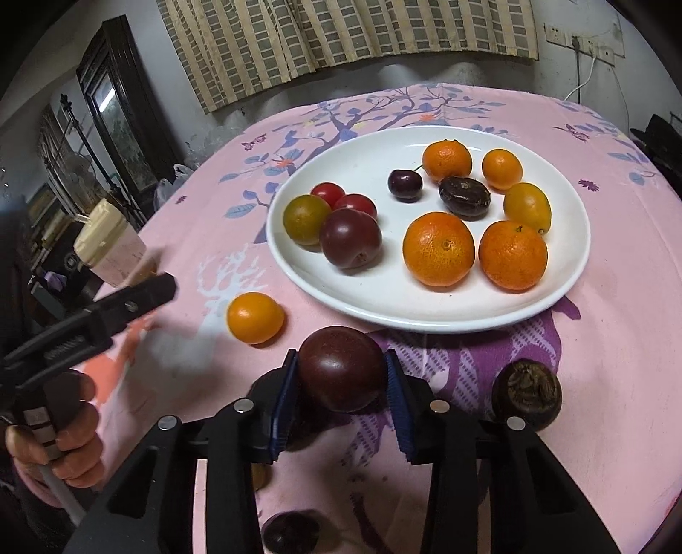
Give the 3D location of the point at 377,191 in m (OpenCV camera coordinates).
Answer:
(0.032, -0.092, 0.230)

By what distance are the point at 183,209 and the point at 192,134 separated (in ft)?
4.051

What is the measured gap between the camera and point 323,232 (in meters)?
0.159

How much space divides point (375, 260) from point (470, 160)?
12.5 cm

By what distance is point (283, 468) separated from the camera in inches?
4.57

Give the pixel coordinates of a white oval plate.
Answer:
[341, 298]

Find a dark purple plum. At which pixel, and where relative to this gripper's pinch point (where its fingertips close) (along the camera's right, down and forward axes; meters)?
(341, 368), offset (-0.002, -0.005, -0.025)

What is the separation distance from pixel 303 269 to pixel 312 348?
0.066 metres

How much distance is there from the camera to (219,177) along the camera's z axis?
39.7 centimetres

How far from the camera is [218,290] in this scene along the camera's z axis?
216 millimetres

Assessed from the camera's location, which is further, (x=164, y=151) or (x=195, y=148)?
(x=195, y=148)

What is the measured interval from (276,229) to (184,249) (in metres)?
0.177

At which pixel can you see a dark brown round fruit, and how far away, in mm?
(526, 396), 88 mm

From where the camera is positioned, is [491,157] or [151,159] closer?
[491,157]

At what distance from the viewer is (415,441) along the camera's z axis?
66mm

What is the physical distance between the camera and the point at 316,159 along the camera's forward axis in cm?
24.6

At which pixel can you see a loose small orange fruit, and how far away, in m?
(254,317), 0.154 m

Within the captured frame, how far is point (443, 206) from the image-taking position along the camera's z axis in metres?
0.197

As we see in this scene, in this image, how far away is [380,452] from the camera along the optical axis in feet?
0.365

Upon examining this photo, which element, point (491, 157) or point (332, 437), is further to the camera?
point (491, 157)

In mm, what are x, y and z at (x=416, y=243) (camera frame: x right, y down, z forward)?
(40, -25, 138)
